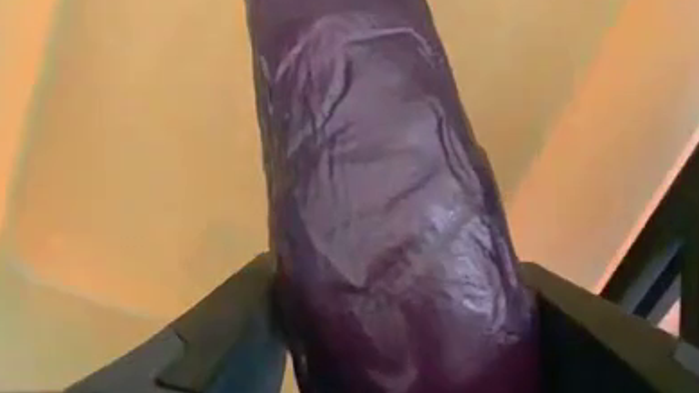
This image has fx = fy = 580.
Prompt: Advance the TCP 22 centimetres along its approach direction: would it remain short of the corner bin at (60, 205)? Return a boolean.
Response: False

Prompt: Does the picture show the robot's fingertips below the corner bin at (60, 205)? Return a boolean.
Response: True.

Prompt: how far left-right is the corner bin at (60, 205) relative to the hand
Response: 11.8 centimetres left.

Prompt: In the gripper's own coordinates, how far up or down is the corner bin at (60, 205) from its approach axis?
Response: 2.8 centimetres down.

